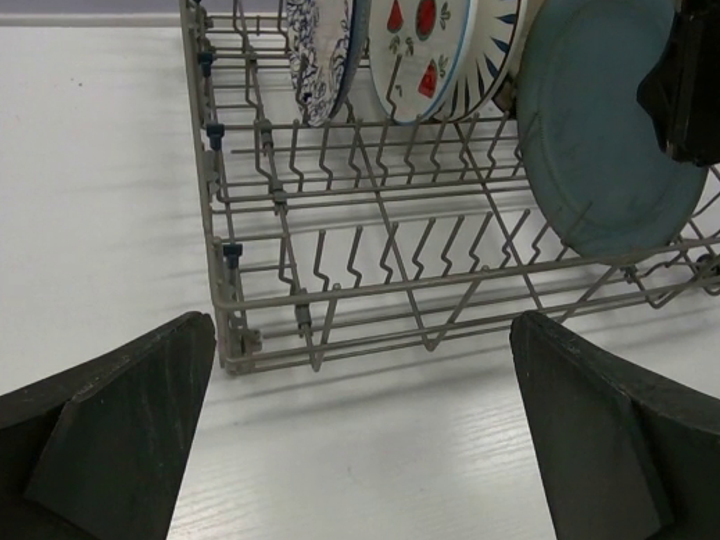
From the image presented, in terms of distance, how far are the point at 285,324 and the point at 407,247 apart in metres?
0.14

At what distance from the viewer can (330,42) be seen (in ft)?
1.40

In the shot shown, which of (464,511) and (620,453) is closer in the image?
(620,453)

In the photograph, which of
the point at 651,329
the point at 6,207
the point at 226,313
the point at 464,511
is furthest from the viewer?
the point at 651,329

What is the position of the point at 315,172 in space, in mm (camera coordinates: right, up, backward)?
(-42, 93, -520)

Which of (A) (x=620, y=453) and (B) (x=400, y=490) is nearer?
(A) (x=620, y=453)

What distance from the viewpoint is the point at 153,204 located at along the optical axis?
0.48 meters

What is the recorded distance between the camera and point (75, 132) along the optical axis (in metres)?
0.51

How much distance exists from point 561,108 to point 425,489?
318mm

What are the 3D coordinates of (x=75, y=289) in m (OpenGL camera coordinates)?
(-0.221, -0.015, -0.430)

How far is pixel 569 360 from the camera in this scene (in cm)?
10.4

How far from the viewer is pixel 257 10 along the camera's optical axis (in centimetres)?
62.9

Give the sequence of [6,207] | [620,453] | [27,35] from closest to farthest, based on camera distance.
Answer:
[620,453]
[6,207]
[27,35]

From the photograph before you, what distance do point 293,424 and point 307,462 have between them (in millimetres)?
30

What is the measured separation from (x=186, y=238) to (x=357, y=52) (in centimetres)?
21.1

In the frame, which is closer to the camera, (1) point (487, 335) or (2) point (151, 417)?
(2) point (151, 417)

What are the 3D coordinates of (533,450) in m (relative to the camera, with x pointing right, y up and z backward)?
(0.138, -0.143, -0.426)

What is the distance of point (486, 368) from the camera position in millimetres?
457

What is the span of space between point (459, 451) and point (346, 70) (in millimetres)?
304

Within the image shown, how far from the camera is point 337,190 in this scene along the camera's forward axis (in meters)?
0.48

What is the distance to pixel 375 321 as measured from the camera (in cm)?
46.0

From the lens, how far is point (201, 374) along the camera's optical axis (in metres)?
0.14

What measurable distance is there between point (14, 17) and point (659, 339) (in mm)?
729
